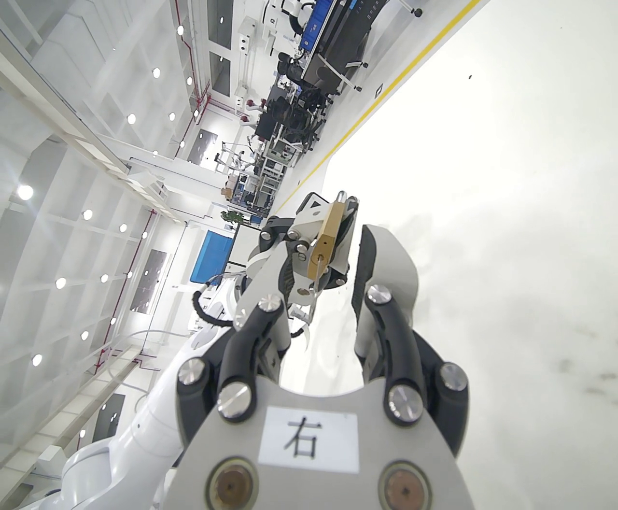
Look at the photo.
what's the real distance the point at x=78, y=322 to the point at x=117, y=299
1) 0.6 m
2) 0.2 m
3) 1.2 m
4) 0.3 m
3
The point at x=78, y=322 is it farther from camera than the point at x=350, y=78?
1) Yes
2) No
1
Estimate the camera's range to the point at x=166, y=329.
1) 9.2 m
2) 5.7 m
2
From where this photo was taken, how far away is the point at x=191, y=240?
1) 6.0 m
2) 3.2 m
1
Is the point at x=290, y=109 or is the point at x=523, y=418 the farther one from the camera?
1) the point at x=523, y=418
2) the point at x=290, y=109
2
